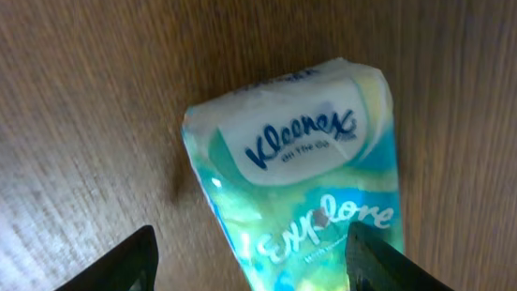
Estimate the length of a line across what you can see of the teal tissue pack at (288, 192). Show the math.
Physical size: about 5.2 cm
Opposite edges: (217, 217), (395, 155)
Size in the image = sqrt((395 - 217)^2 + (217 - 155)^2) = 188 px
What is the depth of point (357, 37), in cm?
9.9
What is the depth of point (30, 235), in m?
0.10
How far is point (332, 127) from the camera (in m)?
0.07
